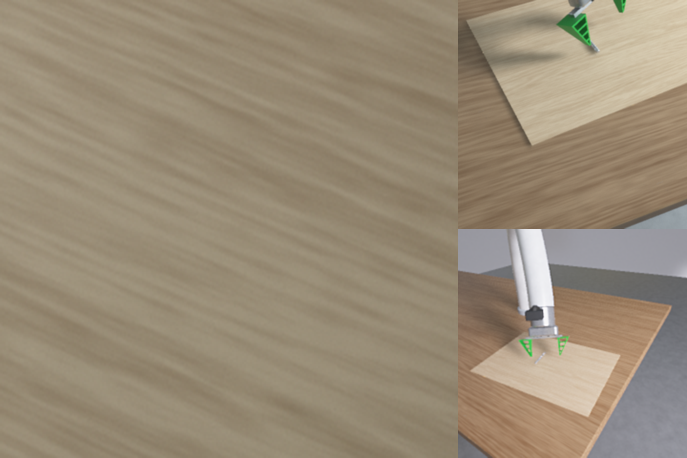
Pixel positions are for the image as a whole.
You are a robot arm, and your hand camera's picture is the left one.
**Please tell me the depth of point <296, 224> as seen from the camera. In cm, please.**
15.6

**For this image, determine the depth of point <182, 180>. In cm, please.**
15.8

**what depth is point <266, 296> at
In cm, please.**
15.3

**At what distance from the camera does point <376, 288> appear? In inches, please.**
6.1

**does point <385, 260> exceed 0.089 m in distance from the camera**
Yes.

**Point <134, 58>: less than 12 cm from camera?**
No.

